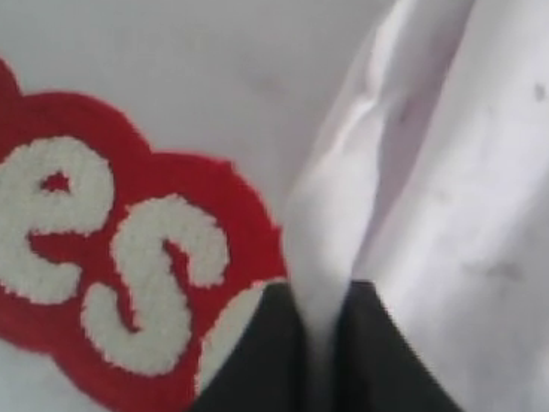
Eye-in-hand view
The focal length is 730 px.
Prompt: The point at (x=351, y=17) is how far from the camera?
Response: Approx. 17.3 centimeters.

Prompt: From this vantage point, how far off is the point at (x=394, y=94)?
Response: Approx. 17.1 centimeters.

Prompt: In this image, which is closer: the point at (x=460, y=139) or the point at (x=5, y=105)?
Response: The point at (x=460, y=139).

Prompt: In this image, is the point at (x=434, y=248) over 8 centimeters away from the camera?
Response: Yes.

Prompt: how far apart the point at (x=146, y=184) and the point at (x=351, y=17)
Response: Approx. 6.6 centimeters.

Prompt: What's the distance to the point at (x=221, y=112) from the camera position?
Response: Approx. 18.3 centimeters.

